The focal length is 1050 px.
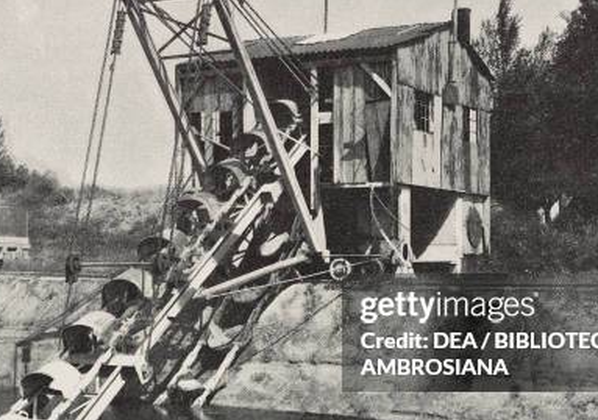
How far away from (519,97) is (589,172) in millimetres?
6172

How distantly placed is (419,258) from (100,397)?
1179 cm

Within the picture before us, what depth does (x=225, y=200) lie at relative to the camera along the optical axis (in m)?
24.2

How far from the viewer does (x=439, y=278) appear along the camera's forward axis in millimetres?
24954

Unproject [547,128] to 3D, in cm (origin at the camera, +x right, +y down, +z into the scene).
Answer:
(847, -277, 3634)

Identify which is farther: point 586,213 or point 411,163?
point 586,213

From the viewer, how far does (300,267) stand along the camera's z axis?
2589 cm

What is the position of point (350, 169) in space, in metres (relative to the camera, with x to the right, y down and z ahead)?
(1.23, -0.97, 25.35)

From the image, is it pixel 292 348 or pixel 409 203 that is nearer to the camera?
pixel 292 348

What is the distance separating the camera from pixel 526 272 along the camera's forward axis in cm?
3010

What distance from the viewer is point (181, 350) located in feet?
76.0

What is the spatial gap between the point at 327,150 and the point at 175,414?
27.8 ft

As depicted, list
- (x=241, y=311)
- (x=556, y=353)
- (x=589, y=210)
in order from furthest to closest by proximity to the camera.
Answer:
1. (x=589, y=210)
2. (x=241, y=311)
3. (x=556, y=353)

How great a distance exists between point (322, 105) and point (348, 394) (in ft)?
27.5

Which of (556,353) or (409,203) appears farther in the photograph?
(409,203)

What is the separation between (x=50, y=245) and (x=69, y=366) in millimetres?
27997

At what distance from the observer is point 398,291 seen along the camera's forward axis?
2273 centimetres

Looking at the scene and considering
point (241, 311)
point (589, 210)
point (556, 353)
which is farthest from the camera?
point (589, 210)

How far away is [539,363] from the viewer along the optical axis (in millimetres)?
19420

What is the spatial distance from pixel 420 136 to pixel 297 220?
163 inches

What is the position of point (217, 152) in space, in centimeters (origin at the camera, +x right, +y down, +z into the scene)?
(-213, -152, 2756)

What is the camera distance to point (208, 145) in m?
27.3

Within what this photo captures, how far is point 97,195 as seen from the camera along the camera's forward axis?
182 ft
